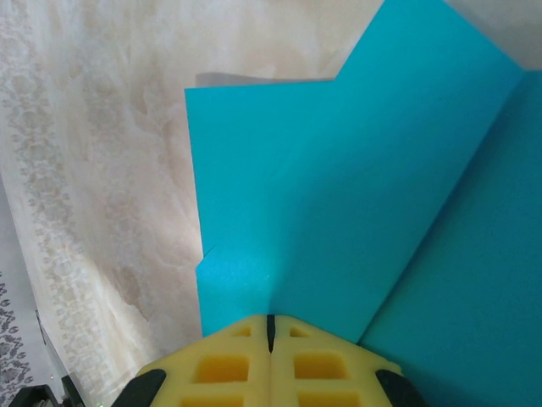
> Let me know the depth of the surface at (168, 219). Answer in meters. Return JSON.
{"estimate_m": 0.129}
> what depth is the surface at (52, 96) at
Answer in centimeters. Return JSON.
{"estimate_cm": 21.0}
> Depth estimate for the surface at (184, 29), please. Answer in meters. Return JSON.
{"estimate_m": 0.094}
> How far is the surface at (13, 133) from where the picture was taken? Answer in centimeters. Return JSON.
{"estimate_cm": 35.3}
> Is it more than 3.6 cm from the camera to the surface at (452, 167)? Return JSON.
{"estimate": true}
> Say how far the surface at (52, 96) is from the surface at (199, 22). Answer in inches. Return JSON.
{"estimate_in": 6.8}
